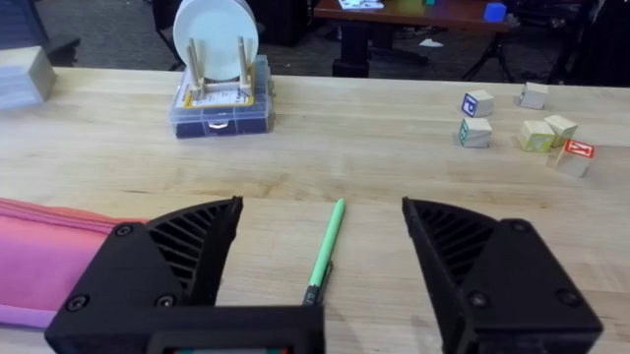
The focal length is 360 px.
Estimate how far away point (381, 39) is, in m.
2.92
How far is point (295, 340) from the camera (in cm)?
9.1
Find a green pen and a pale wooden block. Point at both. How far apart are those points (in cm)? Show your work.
Green pen: at (320, 268), depth: about 32.7 cm
Pale wooden block: at (536, 136), depth: about 45.9 cm
Gap in the image plane: about 30.7 cm
Depth gap = 45.9 - 32.7 = 13.2 cm
Total distance = sqrt(gap in the image plane^2 + depth gap^2) = sqrt(30.7^2 + 13.2^2) = 33.4 cm
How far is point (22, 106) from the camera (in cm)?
56.3
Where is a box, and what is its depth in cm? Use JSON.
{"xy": [215, 121], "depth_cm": 48.0}
